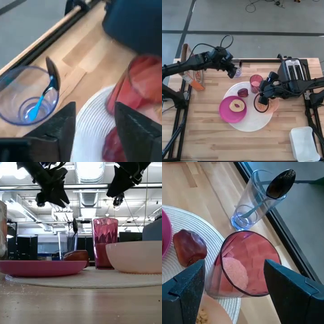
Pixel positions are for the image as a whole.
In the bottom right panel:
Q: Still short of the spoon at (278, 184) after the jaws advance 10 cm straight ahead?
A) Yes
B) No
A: A
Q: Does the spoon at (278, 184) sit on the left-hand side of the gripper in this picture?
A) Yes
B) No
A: B
